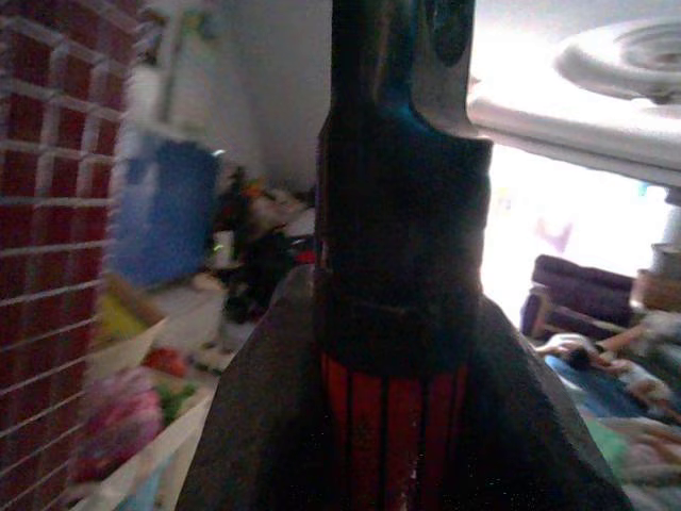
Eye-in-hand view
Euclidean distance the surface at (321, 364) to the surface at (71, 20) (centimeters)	44.9
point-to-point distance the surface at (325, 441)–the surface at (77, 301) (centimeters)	51.6
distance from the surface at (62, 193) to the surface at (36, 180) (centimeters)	3.2
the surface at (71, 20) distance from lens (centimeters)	37.8
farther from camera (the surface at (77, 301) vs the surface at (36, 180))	surface at (77, 301)
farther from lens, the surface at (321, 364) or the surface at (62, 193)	surface at (62, 193)
